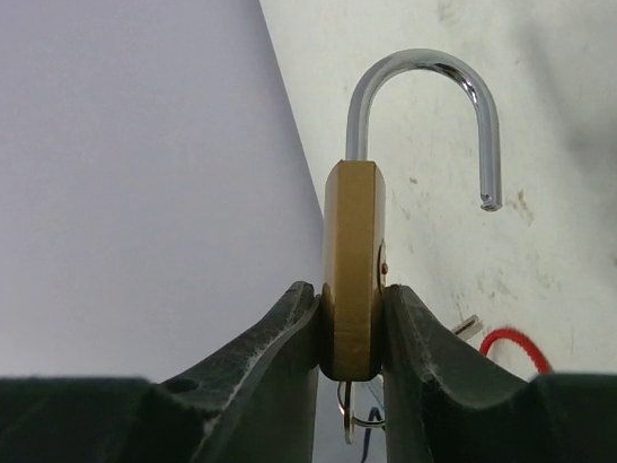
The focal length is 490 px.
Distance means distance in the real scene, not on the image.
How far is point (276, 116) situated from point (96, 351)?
43.7 centimetres

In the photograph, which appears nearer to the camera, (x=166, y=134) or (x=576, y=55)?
(x=576, y=55)

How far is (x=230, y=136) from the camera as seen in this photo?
0.727 metres

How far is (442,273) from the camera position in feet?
1.111

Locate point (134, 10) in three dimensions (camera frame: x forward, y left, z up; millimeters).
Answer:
(668, 227, 291)

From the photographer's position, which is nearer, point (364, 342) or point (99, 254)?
point (364, 342)

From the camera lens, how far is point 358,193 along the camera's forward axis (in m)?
0.120

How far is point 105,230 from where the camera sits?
0.722m

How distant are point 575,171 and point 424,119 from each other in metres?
0.124

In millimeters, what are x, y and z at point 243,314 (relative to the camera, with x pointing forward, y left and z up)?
(789, 100, -131)

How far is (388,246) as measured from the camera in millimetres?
450

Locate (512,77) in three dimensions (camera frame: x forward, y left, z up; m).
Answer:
(0.189, -0.082, 0.062)

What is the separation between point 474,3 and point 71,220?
65.0 centimetres

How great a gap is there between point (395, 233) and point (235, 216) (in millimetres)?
383

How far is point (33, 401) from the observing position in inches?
1.37

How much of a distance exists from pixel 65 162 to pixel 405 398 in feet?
2.308

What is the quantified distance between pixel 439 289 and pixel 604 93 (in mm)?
228

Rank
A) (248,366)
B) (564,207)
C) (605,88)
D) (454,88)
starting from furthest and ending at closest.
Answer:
(454,88)
(564,207)
(605,88)
(248,366)

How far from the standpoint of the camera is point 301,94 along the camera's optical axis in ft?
1.954

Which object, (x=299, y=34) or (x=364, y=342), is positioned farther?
(x=299, y=34)

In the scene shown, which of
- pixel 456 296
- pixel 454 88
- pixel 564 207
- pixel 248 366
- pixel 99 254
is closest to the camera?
pixel 248 366

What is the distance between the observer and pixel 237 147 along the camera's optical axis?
0.732 metres

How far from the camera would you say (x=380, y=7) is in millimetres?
292
